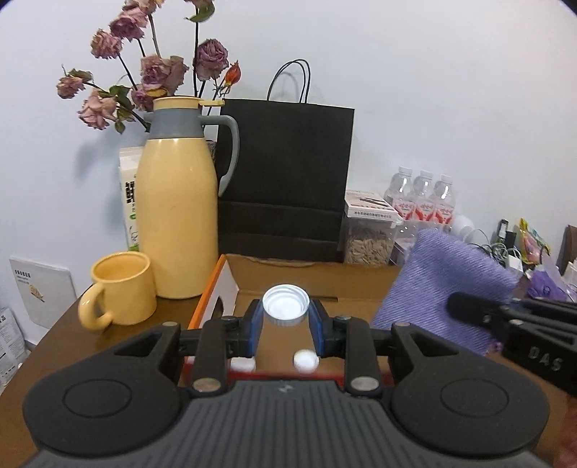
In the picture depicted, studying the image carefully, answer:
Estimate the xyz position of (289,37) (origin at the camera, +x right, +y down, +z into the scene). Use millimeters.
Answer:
(5, -459, 482)

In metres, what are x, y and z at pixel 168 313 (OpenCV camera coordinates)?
(-0.180, 0.111, 0.371)

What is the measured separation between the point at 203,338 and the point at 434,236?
0.186 meters

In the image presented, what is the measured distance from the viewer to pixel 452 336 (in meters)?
0.172

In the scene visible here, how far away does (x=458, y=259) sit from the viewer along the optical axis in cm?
17.5

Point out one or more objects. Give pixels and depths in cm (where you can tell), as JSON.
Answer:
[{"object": "yellow jug", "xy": [176, 223], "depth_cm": 36.8}, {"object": "cloth", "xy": [446, 284], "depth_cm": 18.2}, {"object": "cardboard box", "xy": [317, 277], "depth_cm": 43.1}, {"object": "white bottle cap", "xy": [285, 305]}]

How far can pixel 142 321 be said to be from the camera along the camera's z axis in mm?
342

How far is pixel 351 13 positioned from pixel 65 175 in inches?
34.82

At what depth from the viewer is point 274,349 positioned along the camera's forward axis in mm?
331

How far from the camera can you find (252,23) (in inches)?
18.27

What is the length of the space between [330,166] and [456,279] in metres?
0.354

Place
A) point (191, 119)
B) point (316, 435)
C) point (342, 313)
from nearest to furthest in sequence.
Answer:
point (316, 435) < point (191, 119) < point (342, 313)

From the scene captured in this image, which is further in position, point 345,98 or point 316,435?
point 345,98

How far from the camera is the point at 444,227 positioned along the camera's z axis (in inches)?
23.75

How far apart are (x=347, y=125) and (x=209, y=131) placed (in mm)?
308

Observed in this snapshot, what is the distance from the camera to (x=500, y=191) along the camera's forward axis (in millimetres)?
619

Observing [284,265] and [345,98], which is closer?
[284,265]

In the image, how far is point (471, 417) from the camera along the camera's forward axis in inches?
1.52
